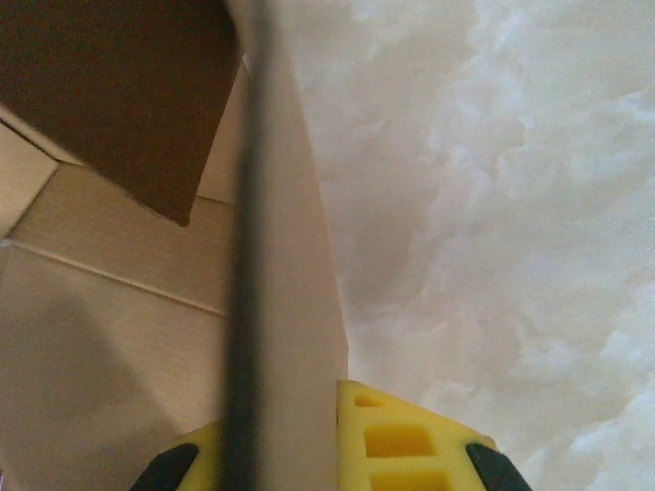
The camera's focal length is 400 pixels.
Projected onto the approach axis, the distance from the fingertips to the box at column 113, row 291 comes to 3.3 inches.
To line up with the box, the gripper must shift left.
